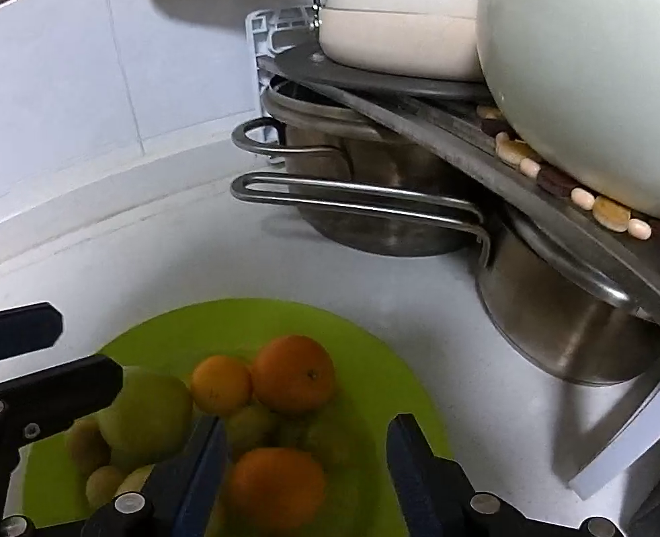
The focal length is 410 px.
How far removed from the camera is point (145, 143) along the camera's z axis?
1.225ft

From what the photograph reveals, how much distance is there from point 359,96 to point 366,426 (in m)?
0.184

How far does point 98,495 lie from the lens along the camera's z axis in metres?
0.148

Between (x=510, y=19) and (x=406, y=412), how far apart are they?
0.595 feet

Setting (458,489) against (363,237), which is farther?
(363,237)

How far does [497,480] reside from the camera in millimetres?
181

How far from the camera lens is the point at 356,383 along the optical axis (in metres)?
0.214

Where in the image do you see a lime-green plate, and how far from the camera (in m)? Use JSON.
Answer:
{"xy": [387, 380], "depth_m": 0.210}

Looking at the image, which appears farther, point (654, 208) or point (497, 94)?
point (497, 94)

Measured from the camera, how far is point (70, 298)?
0.952ft

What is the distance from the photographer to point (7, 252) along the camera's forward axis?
13.14 inches

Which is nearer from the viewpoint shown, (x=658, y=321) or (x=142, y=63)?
(x=658, y=321)

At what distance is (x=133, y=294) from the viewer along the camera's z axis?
292 millimetres

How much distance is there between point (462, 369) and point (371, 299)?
0.262 ft

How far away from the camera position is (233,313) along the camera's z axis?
0.249 metres

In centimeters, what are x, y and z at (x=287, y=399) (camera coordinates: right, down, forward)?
(-2.0, 6.1, 18.8)

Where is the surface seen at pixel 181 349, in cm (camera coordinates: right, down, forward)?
(-8.9, 4.8, 23.6)

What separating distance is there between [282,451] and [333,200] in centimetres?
15.0
